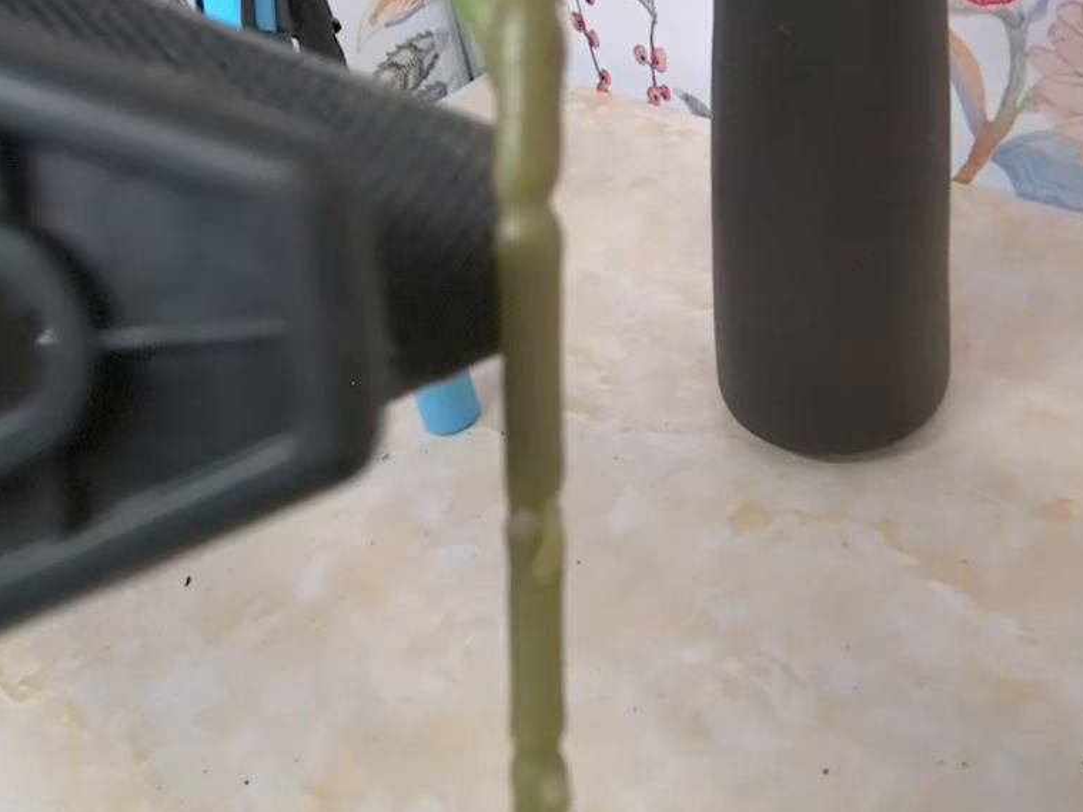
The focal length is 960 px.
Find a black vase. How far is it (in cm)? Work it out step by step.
Pixel: (828, 72)
Edge pixels: (711, 159), (949, 155)
Size in pixels = sqrt((949 - 711)**2 + (159 - 155)**2) = 238 px
Actual size ~ 8.2 cm
Depth = focal length * actual size / size in pixels = 960 * 8.2 / 238 = 33.1 cm
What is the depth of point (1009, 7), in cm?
49.2
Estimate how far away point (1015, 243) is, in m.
0.490
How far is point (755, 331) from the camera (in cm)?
38.1
